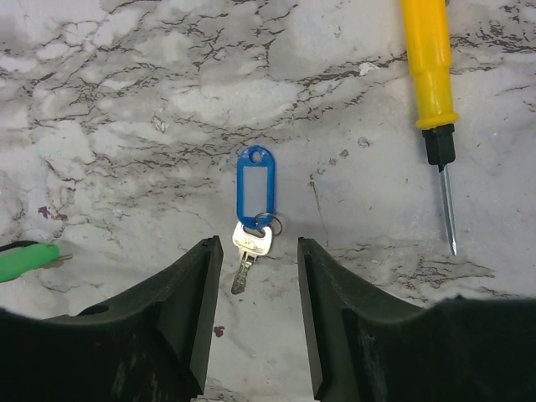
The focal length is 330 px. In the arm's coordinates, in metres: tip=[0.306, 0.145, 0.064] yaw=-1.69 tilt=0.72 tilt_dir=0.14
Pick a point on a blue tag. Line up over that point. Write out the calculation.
Blue tag: at (255, 167)
Where the gripper would land: (279, 221)
Error right in the image ~ -0.013 m
Error up in the image ~ 0.033 m
Image right, in the arm's axes = (cos(yaw), sin(yaw)) = (cos(-1.69), sin(-1.69)) = (-0.119, -0.993)
Image up, in the arm's axes = (-sin(yaw), cos(yaw)) = (0.993, -0.119)
Move = error right * image right + error up * image up = -0.013 * (-0.119, -0.993) + 0.033 * (0.993, -0.119) = (0.034, 0.009) m
New position = tip + move = (0.306, 0.145) + (0.034, 0.009) = (0.340, 0.154) m
Length of the move = sqrt(0.034**2 + 0.009**2) = 0.035 m
Lined up to begin with (within 0.02 m)? 0.035 >= 0.02, so no
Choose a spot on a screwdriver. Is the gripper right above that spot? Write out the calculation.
Screwdriver: at (425, 16)
Where the gripper would land: (279, 221)
Error right in the image ~ 0.071 m
Error up in the image ~ 0.101 m
Image right, in the arm's axes = (cos(yaw), sin(yaw)) = (cos(-1.69), sin(-1.69)) = (-0.119, -0.993)
Image up, in the arm's axes = (-sin(yaw), cos(yaw)) = (0.993, -0.119)
Move = error right * image right + error up * image up = 0.071 * (-0.119, -0.993) + 0.101 * (0.993, -0.119) = (0.092, -0.083) m
New position = tip + move = (0.306, 0.145) + (0.092, -0.083) = (0.398, 0.062) m
Length of the move = sqrt(0.092**2 + (-0.083)**2) = 0.124 m
Lined up (within 0.02 m)? 0.124 >= 0.02, so no
